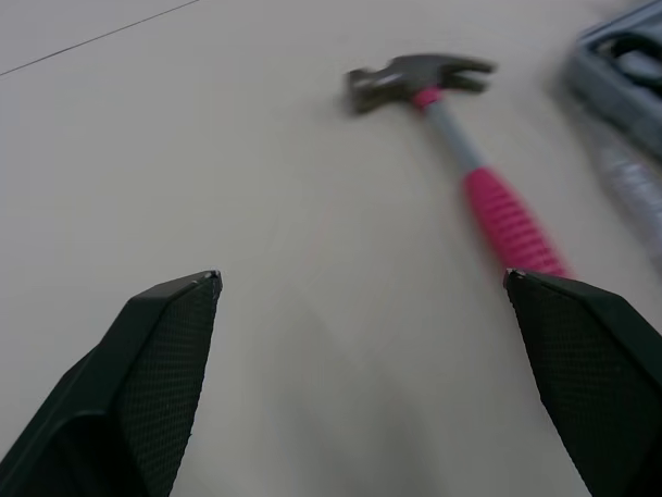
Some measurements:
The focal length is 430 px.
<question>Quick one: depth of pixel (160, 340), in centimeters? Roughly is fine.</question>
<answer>7 cm.</answer>
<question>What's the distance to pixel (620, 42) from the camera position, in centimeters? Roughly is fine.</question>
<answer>22 cm.</answer>
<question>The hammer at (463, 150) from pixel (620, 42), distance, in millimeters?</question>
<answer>110 mm.</answer>
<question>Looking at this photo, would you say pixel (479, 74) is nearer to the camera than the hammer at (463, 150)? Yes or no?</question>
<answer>No.</answer>
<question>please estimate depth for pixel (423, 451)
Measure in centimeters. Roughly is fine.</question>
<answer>14 cm.</answer>
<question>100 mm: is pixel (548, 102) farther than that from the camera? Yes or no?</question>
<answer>Yes.</answer>
